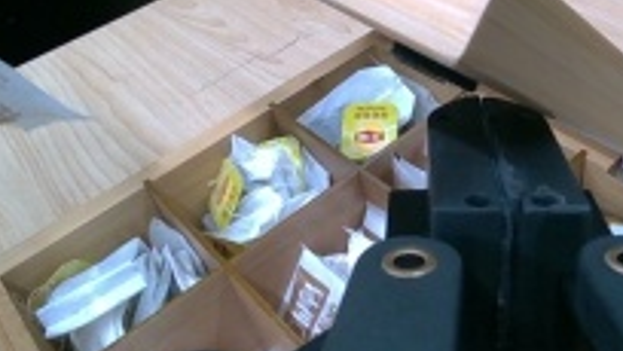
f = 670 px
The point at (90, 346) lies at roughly 0.284 m from the camera.
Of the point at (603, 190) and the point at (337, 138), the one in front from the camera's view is the point at (603, 190).
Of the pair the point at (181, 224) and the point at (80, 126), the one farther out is the point at (80, 126).
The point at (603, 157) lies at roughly 0.265 m from the camera.
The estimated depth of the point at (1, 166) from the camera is 0.483 m.
